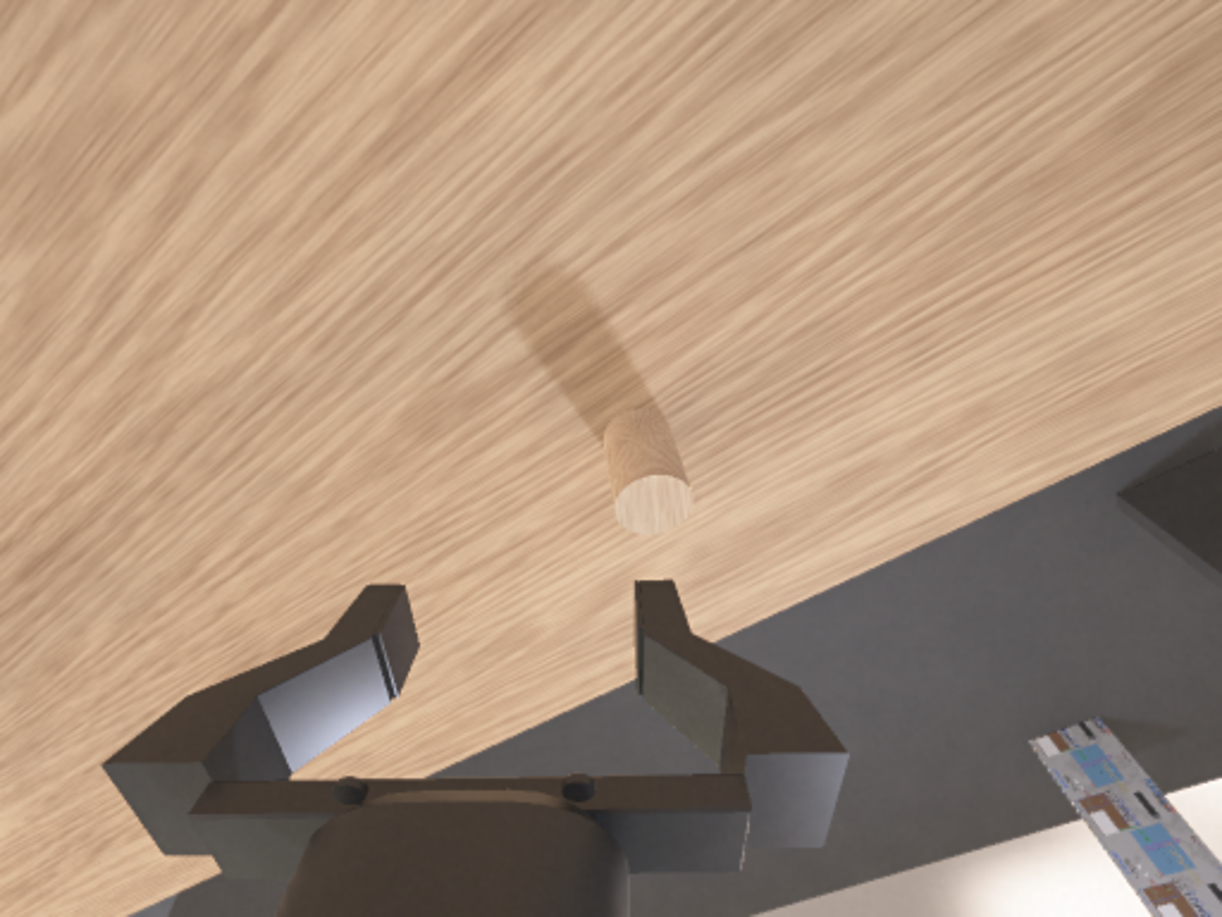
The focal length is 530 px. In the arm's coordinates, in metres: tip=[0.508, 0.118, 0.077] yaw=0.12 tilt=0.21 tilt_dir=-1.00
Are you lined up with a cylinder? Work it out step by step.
Cylinder: pixel (645, 474)
Spot straight below the gripper: (531, 396)
Error right in the image: about 0.040 m
Error up in the image: about -0.010 m
Image right, in the arm's axes = (cos(yaw), sin(yaw)) = (cos(0.12), sin(0.12)) = (0.993, 0.120)
Image up, in the arm's axes = (-sin(yaw), cos(yaw)) = (-0.120, 0.993)
Move = error right * image right + error up * image up = 0.040 * (0.993, 0.120) + (-0.010) * (-0.120, 0.993) = (0.041, -0.005) m
Goal = tip + move = (0.508, 0.118) + (0.041, -0.005) = (0.549, 0.113) m
Distance to move = sqrt(0.041^2 + (-0.005)^2) = 0.041 m
Lined up (within 0.02 m)? 0.041 >= 0.02, so no
